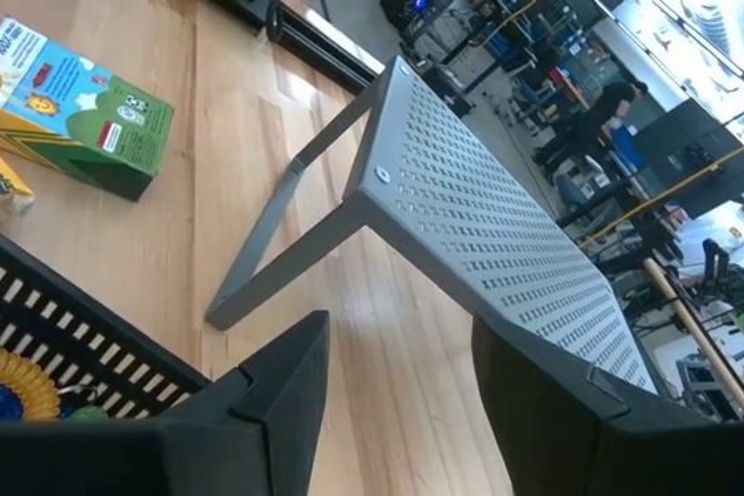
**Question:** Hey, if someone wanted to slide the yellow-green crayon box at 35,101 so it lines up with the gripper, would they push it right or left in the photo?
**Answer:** right

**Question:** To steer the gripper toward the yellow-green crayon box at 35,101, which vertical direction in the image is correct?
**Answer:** up

